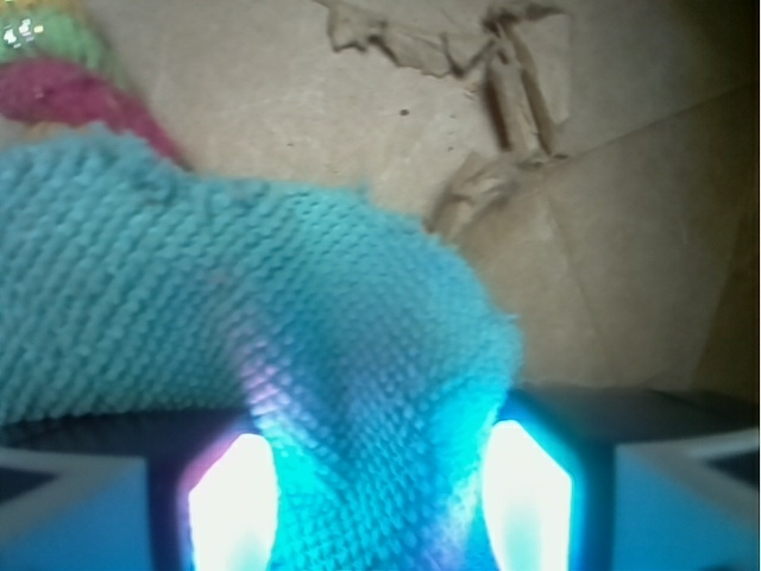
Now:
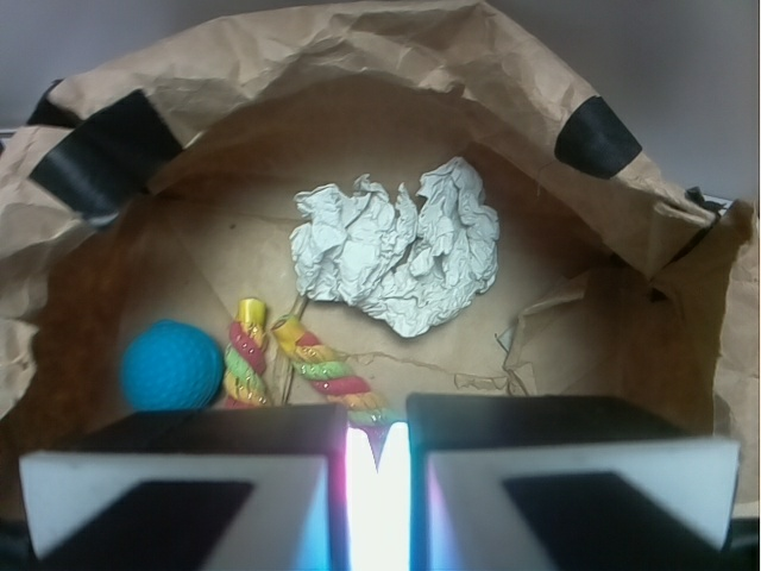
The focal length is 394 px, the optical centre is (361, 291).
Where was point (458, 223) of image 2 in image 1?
out of view
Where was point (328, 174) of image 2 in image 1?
out of view
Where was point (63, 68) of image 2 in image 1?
out of view
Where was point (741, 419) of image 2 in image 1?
out of view
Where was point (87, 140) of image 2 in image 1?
out of view
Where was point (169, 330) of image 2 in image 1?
out of view
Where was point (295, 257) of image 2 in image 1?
out of view
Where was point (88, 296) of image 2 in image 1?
out of view
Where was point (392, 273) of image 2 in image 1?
out of view
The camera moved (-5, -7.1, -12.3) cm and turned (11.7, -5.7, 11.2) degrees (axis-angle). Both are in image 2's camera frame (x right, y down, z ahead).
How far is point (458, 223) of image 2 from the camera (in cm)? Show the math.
In image 1: out of view, so can't triangulate
Estimated depth ≈ 18.1 cm
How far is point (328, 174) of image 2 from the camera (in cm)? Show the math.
In image 1: out of view, so can't triangulate
Estimated depth ≈ 18.6 cm
